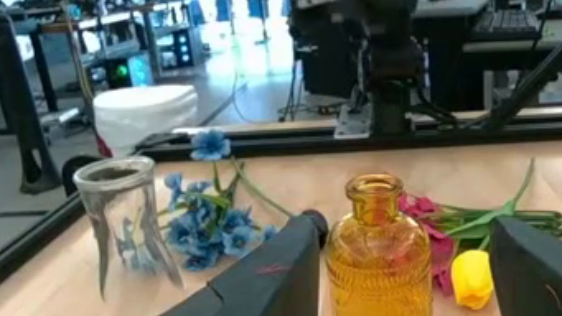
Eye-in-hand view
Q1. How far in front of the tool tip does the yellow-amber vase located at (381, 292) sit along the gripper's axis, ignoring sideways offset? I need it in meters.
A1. 0.167

